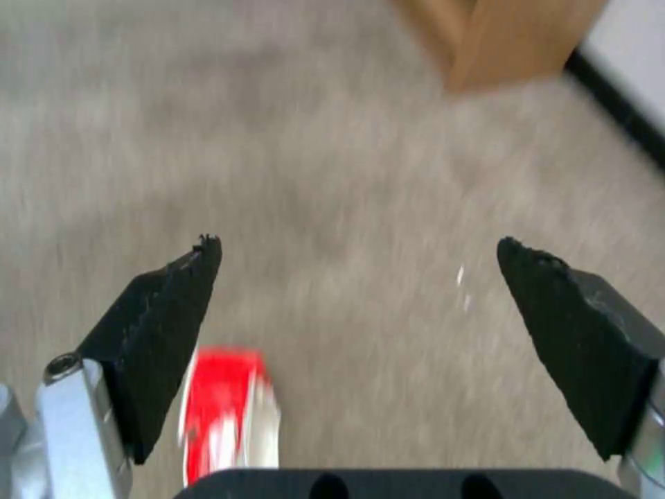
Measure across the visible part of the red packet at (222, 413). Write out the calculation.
Actual size ≈ 8.8 cm
Edges: (180, 419), (277, 406)
Size in the image = √((277 - 180)² + (419 - 406)²) = 98 px
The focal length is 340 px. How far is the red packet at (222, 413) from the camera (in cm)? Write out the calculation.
Depth = focal length × actual size / size in the image = 340 × 8.8 / 98 = 30.5 cm
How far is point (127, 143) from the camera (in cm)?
45.2
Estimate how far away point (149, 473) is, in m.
0.292
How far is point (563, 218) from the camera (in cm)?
53.2
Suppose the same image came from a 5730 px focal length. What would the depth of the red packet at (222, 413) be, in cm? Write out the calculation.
Depth = focal length × actual size / size in the image = 5730 × 8.8 / 98 = 514.5 cm
